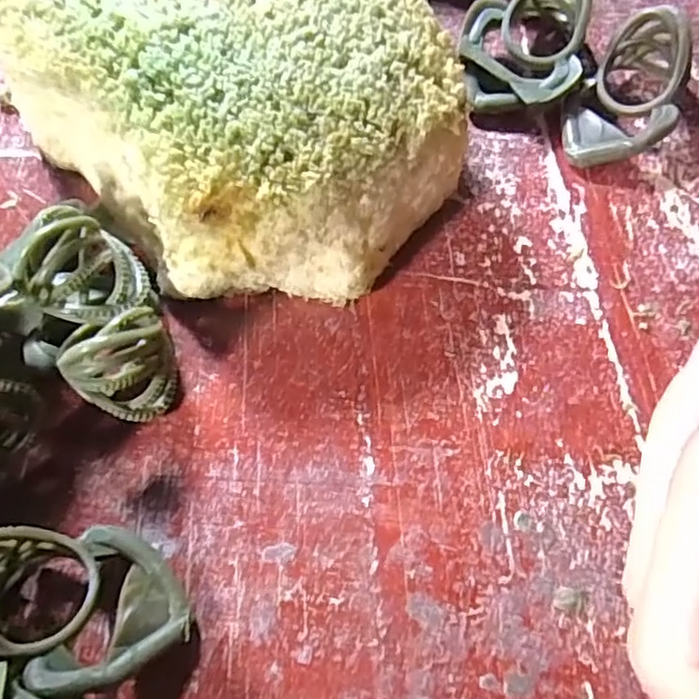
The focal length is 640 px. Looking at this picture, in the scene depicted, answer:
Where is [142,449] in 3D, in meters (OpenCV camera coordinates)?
(-0.048, 0.023, 0.156)

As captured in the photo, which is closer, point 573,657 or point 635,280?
point 573,657

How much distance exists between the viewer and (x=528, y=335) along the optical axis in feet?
0.51

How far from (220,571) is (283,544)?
0.57 inches

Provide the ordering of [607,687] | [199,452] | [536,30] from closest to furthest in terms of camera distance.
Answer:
[607,687] < [199,452] < [536,30]

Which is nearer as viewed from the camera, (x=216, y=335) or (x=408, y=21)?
(x=408, y=21)

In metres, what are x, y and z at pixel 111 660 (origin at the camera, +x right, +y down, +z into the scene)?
(-0.045, 0.059, 0.130)

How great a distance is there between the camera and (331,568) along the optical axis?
5.63 inches

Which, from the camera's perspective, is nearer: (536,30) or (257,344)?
(257,344)

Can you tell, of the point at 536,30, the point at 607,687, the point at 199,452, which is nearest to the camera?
the point at 607,687

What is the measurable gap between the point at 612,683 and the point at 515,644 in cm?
2.0

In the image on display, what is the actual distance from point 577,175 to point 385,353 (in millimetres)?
74

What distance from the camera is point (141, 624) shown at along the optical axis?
0.442 feet

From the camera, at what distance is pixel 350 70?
0.447ft

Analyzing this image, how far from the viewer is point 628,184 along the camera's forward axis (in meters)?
0.17

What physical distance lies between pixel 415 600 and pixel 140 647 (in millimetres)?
55

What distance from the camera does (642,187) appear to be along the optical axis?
0.17m

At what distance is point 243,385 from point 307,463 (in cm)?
2.5

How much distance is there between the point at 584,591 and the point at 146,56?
15.0 centimetres

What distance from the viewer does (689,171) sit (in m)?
0.17

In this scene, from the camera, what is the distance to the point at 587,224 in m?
0.17

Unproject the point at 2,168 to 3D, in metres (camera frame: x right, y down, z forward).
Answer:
(-0.097, -0.051, 0.185)

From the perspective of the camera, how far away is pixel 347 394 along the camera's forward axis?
0.509ft
